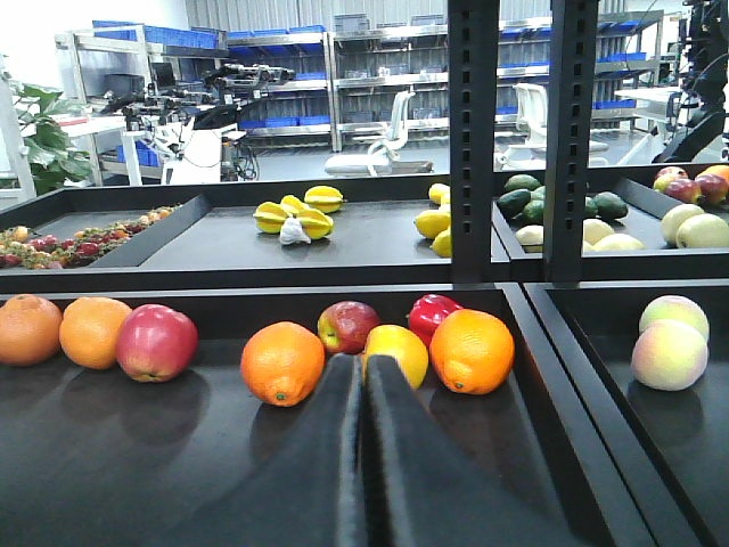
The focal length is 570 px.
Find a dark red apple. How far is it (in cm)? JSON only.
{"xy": [157, 336], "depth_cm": 67.4}
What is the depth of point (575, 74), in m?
0.71
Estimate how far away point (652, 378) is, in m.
0.62
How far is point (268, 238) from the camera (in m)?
1.28
